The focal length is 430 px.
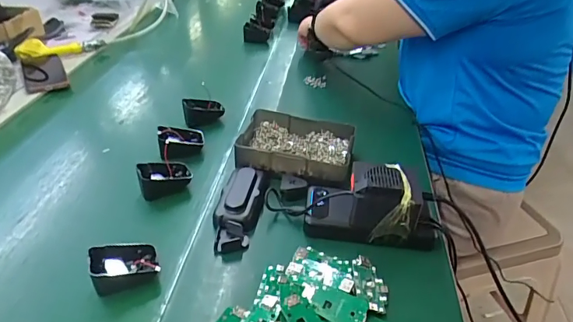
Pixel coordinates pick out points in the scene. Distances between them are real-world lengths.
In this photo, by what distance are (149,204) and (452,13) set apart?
0.554 meters

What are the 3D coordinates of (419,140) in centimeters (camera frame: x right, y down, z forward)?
(24.9, -3.9, 81.5)

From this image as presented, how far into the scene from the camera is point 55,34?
108.8 centimetres

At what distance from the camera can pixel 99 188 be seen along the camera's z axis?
2.000 ft

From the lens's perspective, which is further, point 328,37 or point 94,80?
point 94,80

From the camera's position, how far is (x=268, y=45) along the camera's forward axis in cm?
111.0

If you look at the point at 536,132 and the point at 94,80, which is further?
the point at 94,80

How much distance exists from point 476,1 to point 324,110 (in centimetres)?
32.0

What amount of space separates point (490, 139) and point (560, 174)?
1.301 m

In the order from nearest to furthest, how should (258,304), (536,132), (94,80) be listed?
1. (258,304)
2. (536,132)
3. (94,80)

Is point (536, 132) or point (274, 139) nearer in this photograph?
point (274, 139)

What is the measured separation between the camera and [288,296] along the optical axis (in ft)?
1.414

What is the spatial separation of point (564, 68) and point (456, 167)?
0.774ft

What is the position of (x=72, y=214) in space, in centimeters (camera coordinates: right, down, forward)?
(-27.4, 6.8, 55.3)

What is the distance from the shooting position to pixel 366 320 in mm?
416

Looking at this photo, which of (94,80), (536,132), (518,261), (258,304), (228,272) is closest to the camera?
(258,304)

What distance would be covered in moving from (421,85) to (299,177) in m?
0.297

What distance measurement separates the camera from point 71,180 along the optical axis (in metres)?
0.618

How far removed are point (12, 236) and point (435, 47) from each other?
662mm

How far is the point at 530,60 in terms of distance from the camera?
0.708 metres

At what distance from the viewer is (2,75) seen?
2.650ft

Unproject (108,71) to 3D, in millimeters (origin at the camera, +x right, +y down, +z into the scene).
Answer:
(-425, -213, 1034)

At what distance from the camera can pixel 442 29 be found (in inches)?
27.63
